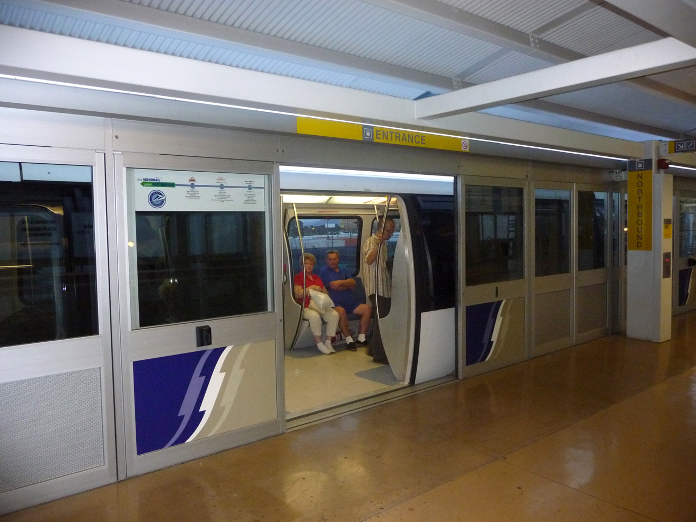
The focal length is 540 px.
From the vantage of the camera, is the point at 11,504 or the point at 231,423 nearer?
the point at 11,504

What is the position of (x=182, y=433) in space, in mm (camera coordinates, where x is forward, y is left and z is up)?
(3793, 1152, -1203)

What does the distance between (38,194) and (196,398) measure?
5.49 feet

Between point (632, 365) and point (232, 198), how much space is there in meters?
4.87

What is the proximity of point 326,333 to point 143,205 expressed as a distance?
4.19 m

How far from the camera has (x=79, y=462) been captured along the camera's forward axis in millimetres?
3412

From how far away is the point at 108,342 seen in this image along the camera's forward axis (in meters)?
3.48

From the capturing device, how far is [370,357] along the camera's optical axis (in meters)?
6.89

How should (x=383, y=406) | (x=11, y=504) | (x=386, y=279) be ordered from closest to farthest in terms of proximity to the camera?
(x=11, y=504), (x=383, y=406), (x=386, y=279)

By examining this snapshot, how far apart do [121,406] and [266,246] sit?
4.98ft

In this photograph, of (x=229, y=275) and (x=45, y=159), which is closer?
(x=45, y=159)

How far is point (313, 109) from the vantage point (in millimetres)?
3773

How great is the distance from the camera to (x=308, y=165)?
4.35 m

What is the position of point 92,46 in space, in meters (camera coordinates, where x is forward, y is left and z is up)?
(2.90, 1.36, 1.14)

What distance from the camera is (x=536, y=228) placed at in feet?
21.4

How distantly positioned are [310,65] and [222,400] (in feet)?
8.16

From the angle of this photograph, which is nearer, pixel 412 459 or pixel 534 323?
pixel 412 459

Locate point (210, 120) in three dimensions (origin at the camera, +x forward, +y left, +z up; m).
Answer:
(3.62, 0.91, 0.93)

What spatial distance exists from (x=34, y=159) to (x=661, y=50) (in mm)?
3723

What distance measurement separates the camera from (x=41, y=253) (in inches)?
129

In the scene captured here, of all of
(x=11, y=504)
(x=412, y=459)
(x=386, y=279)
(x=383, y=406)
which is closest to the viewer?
(x=11, y=504)

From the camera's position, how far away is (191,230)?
3850 mm

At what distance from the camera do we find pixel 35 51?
2.75 metres
